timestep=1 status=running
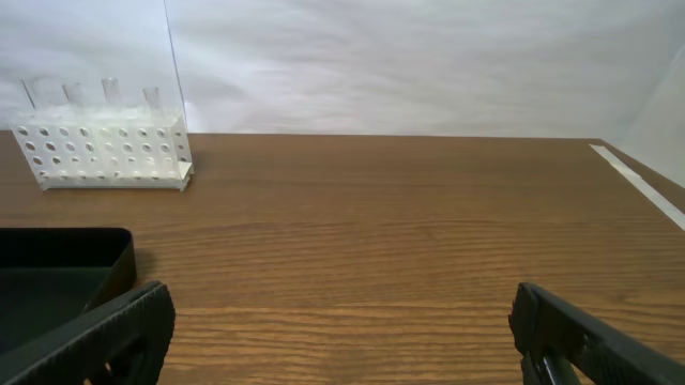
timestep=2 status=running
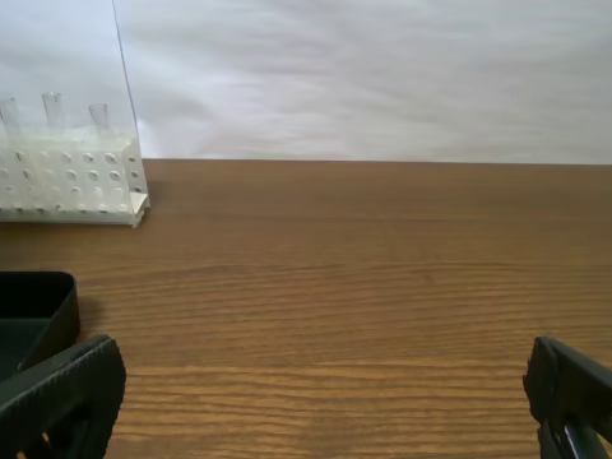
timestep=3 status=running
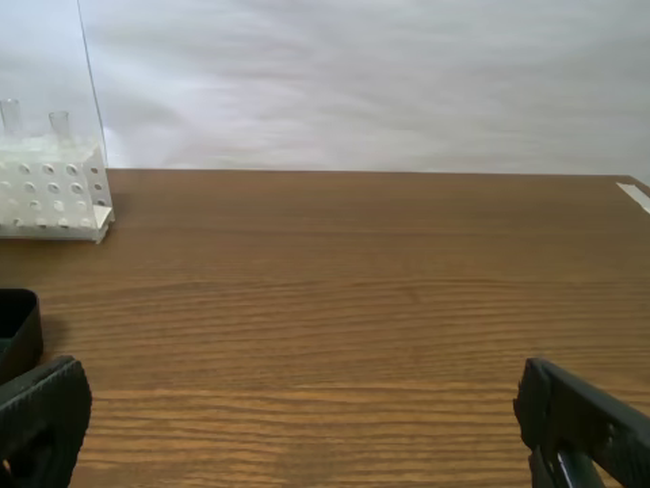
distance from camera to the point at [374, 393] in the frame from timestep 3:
30.8 cm
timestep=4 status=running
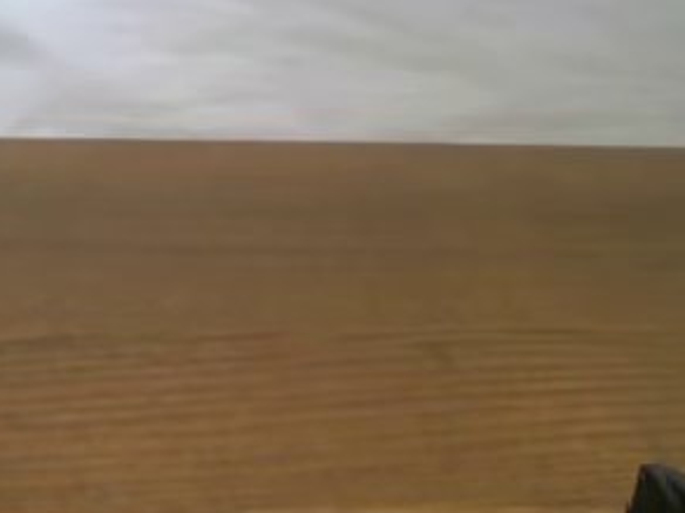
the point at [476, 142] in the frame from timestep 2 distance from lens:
62.4 cm
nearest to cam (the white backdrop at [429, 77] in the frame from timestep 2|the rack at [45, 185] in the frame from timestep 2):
the rack
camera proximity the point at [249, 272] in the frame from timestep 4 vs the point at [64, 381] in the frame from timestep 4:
the point at [64, 381] in the frame from timestep 4
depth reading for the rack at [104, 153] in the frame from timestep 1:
42.3 cm
